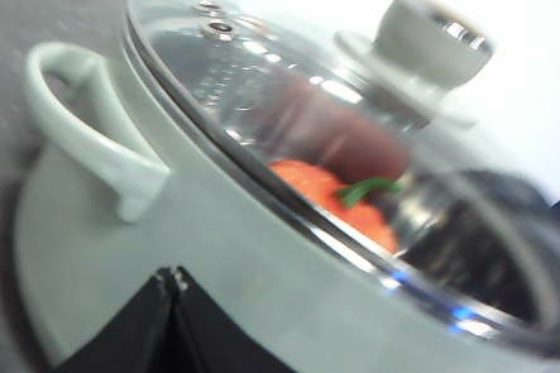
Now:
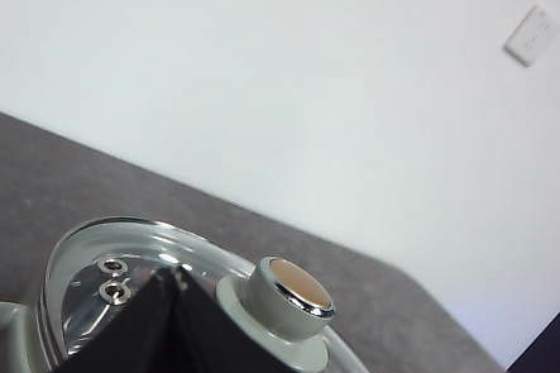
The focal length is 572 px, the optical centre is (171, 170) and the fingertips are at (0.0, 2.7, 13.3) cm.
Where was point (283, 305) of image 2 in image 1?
[435, 37]
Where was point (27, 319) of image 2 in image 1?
[112, 70]
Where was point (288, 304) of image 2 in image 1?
[442, 35]
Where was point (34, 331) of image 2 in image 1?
[127, 75]
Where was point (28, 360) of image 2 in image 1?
[126, 110]
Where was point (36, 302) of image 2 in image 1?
[118, 56]
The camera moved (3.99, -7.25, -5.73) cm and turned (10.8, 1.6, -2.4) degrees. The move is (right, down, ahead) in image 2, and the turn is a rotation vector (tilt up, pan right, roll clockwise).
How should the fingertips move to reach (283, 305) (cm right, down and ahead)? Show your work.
Same point in image 1: (435, 37)
Lens distortion: small
With the camera's turn undone = (435, 37) rotated by (-10.8, -1.6, 2.4) degrees = (413, 158)
Parallax in y = 158 - 305 = -147 px
Pixels from centre = 158 - 170 = -12 px
Depth = (focal length · move down - pixels from centre · move ahead) / parallax = (572 · (-7.25) - (-12) · (-5.73)) / (-147) = (-4147 - 68.76) / (-147) = -4215.76 / (-147) = 28.7 cm
Right of the camera = (x - centre x) · depth / focal length = (283 - 171) · 28.7 / 572 = 5.6 cm
Down from the camera = (y - centre y) · depth / focal length = (305 - 170) · 28.7 / 572 = 6.8 cm
From the fingertips = (right, down, depth) - fingertips = (5.6, 6.8, 28.7) - (0.0, 2.7, 13.3) = (5.6, 4.1, 15.4) cm
Between the fingers? no
